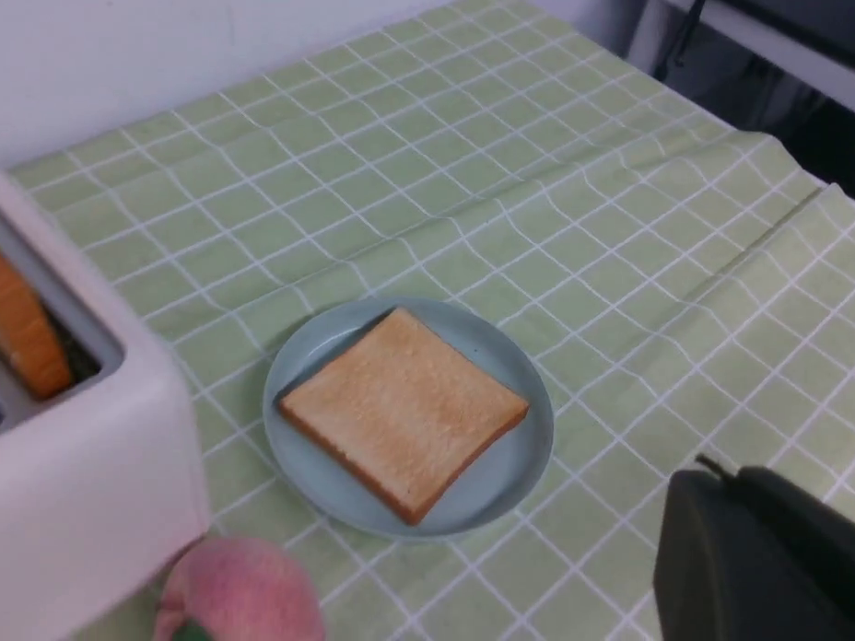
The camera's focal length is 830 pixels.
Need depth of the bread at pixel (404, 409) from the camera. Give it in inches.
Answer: 20.6
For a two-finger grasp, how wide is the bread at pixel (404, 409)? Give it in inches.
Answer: 4.3
